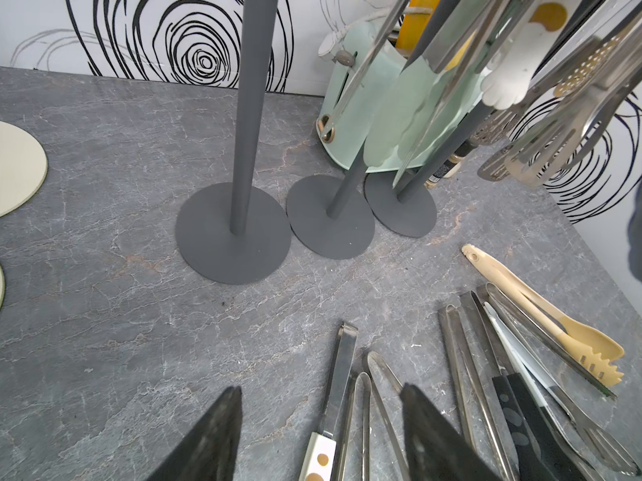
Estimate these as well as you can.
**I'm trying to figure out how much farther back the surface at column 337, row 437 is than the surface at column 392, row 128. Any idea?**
Roughly 5.8 cm farther from the camera.

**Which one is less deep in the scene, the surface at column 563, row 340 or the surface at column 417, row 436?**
The surface at column 417, row 436 is in front.

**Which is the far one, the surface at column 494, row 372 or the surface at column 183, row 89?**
The more distant is the surface at column 183, row 89.

